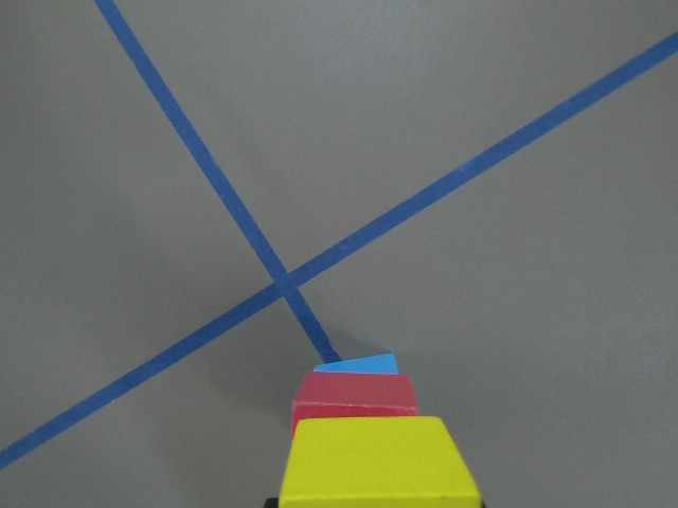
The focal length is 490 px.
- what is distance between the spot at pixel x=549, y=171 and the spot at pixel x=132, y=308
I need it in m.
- approx 0.261 m
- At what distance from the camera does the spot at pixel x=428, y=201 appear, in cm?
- It's about 28.9 cm away.
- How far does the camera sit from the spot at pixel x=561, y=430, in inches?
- The spot at pixel x=561, y=430 sits about 11.3 in away.
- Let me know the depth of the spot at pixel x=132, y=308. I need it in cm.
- The depth is 30.2 cm.
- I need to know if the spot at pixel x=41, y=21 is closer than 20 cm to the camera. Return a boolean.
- false
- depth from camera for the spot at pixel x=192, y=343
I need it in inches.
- That's 11.8 in.
